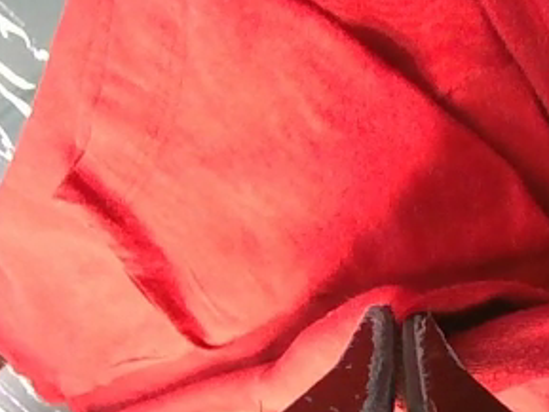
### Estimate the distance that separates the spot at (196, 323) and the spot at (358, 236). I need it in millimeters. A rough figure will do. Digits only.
125

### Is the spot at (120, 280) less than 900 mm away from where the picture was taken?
yes

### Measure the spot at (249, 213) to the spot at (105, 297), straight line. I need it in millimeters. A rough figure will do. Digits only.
179

